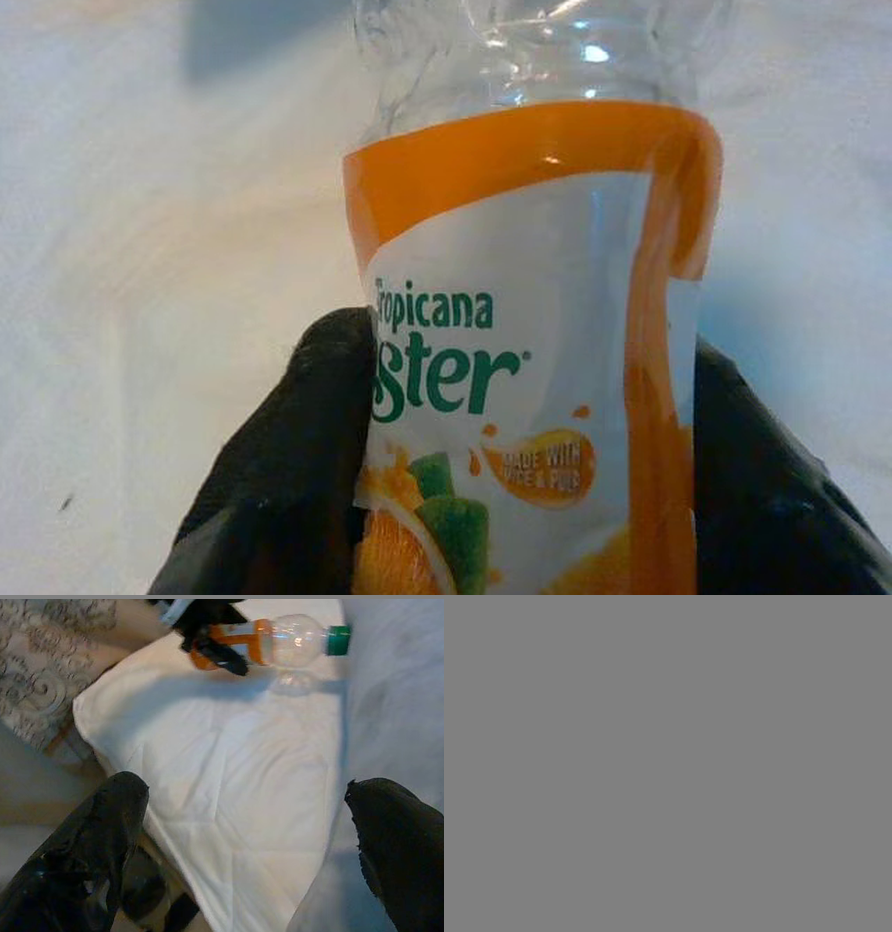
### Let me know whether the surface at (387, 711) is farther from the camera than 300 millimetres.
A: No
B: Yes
A

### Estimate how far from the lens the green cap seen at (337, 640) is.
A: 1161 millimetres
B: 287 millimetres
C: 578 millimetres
B

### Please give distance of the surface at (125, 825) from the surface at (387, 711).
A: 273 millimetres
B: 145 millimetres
B

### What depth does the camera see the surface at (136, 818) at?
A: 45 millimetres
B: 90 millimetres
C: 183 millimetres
B

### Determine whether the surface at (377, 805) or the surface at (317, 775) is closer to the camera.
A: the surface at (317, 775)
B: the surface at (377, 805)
B

